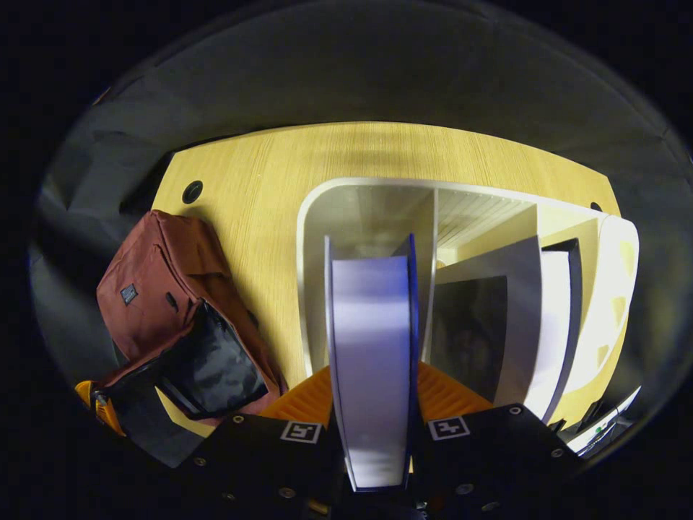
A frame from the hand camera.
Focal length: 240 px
What is the distance between the point at (527,366) and the point at (275,302), measured point to point?
A: 61.3 cm
B: 31.1 cm
C: 15.7 cm
B: 31.1 cm
Identify whichever of the point at (189,289) and the point at (275,302) lies farther from the camera.
A: the point at (189,289)
B: the point at (275,302)
B: the point at (275,302)
The point at (470,159) is how far from the point at (372,320)?
A: 62.0 cm
B: 165.7 cm
C: 37.9 cm
D: 101.3 cm
C: 37.9 cm
The point at (340,119) or the point at (527,366): which one is nearer the camera?
A: the point at (340,119)
B: the point at (527,366)
B: the point at (527,366)
Distance between the point at (189,289) and the point at (340,119) please
A: 38.2 cm
B: 24.2 cm
C: 15.4 cm
D: 9.7 cm
A: 38.2 cm
What is the distance between the camera and the point at (372,320)?
A: 6.7 cm
B: 9.4 cm
B: 9.4 cm
Can you tell if the point at (247,181) is more than 81 cm away from the camera?
A: No
B: Yes
A: No
